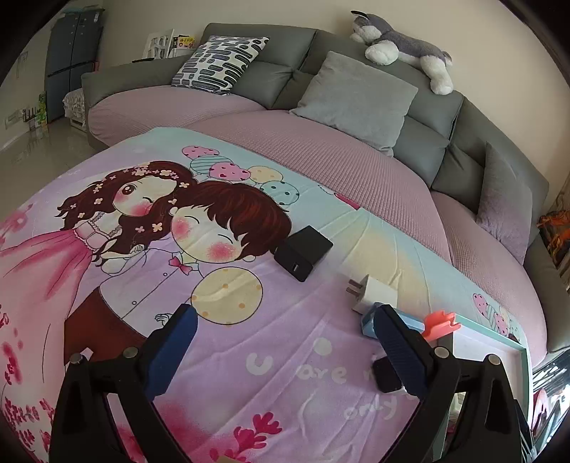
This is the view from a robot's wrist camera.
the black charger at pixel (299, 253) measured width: 38 mm.
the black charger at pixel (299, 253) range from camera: 209 mm.
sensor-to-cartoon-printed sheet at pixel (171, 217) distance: 227 mm.
